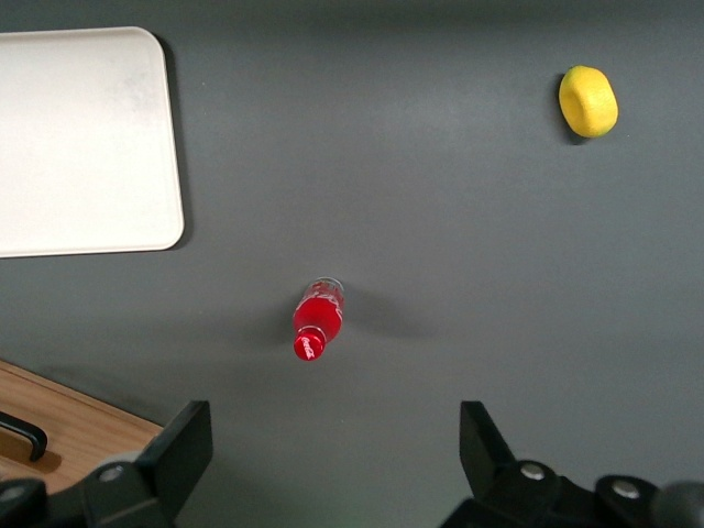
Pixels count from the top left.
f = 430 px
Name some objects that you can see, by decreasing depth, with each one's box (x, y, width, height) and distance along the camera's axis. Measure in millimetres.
1. wooden drawer: [0, 361, 162, 132], 539 mm
2. white tray: [0, 28, 184, 229], 534 mm
3. yellow lemon: [559, 65, 59, 73], 471 mm
4. red soda bottle: [293, 277, 51, 84], 422 mm

